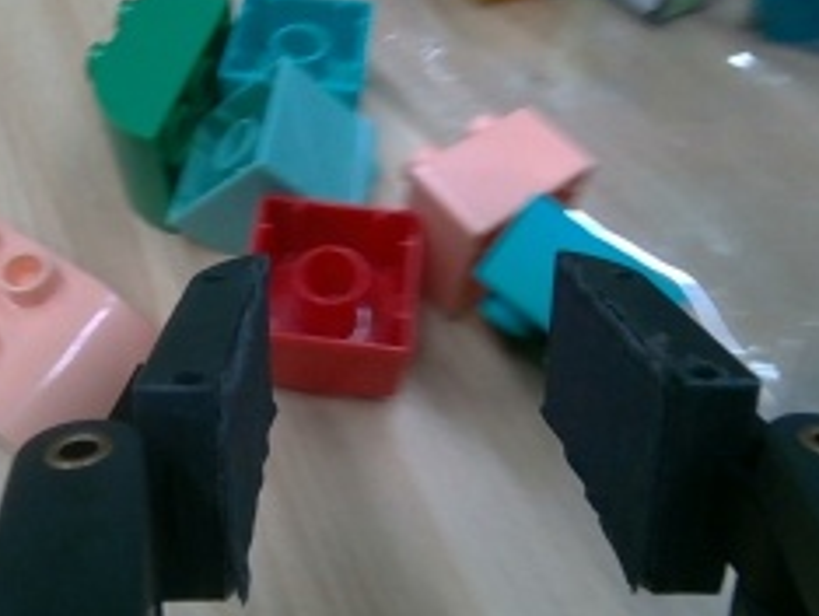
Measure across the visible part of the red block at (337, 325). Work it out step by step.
True size ~ 3.6 cm
Endpoints: (337, 204), (337, 393)
Size in the image = 393 - 204 = 189 px
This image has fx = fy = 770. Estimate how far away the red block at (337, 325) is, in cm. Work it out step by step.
Distance from the camera = focal length * true size / size in the image = 770 * 3.6 / 189 = 14.7 cm
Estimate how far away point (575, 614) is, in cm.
13.2
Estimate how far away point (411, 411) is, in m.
0.15
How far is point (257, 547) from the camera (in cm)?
13.6
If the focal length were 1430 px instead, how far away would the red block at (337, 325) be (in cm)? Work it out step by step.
Distance from the camera = focal length * true size / size in the image = 1430 * 3.6 / 189 = 27.2 cm
